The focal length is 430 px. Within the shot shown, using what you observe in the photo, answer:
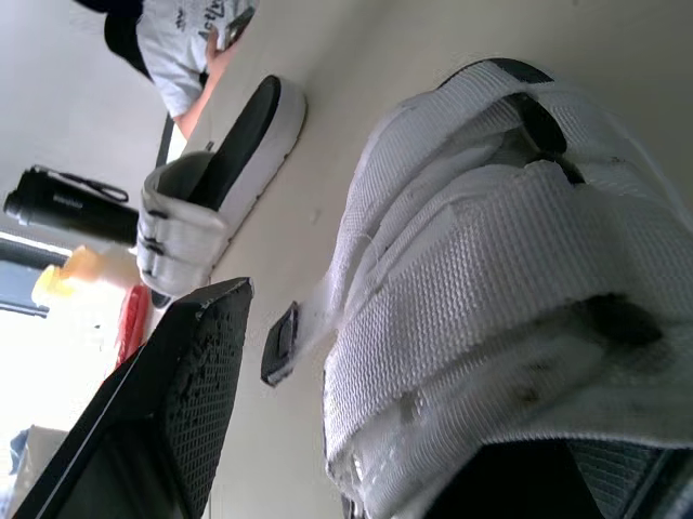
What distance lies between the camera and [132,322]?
0.483 metres

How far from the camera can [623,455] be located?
6.1 cm

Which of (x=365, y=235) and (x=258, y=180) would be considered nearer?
(x=365, y=235)

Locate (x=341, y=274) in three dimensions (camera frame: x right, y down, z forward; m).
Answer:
(-0.002, 0.003, 0.101)

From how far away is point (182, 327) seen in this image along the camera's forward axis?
0.070 m

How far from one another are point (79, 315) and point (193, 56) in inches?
26.55

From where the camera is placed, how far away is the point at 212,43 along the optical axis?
0.937 metres

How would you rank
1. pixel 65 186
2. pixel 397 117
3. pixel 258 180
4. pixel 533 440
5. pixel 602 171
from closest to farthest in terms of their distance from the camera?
pixel 533 440, pixel 602 171, pixel 397 117, pixel 258 180, pixel 65 186

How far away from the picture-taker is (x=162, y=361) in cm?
6.4

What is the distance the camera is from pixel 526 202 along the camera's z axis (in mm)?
63

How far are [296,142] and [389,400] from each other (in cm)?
25.6

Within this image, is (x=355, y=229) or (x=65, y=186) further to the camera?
(x=65, y=186)

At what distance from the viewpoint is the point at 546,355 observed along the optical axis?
0.192 ft

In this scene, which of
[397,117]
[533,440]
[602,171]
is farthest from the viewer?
[397,117]

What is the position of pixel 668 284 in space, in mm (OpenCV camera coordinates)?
(47, 4, 62)

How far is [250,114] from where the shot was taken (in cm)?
31.6

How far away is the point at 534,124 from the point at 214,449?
0.298 feet

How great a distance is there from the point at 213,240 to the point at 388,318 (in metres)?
0.273

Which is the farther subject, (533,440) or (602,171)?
(602,171)

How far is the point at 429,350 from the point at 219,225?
0.907 ft

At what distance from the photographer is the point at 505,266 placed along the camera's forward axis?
0.060 meters

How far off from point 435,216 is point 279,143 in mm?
234

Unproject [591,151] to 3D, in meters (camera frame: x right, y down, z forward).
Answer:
(0.049, -0.022, 0.086)
